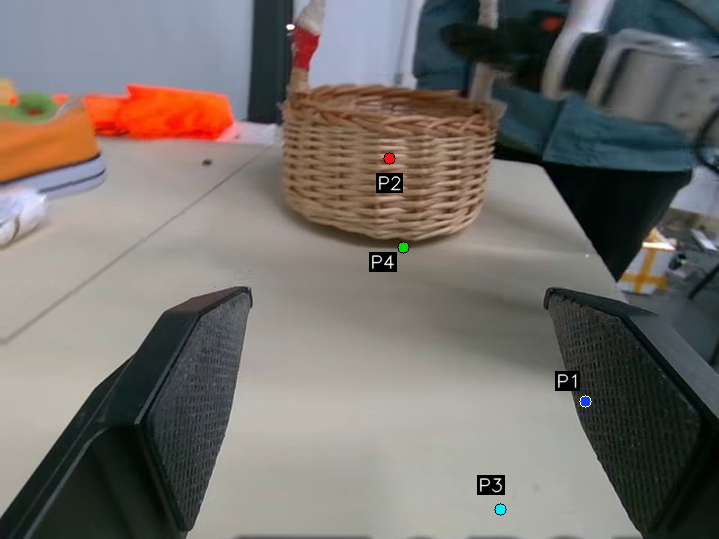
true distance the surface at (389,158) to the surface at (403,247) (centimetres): 7.8
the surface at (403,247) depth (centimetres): 37.7
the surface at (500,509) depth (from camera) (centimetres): 17.9
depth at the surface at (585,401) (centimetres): 8.6
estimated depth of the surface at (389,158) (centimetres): 33.8
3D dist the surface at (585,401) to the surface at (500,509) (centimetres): 11.8
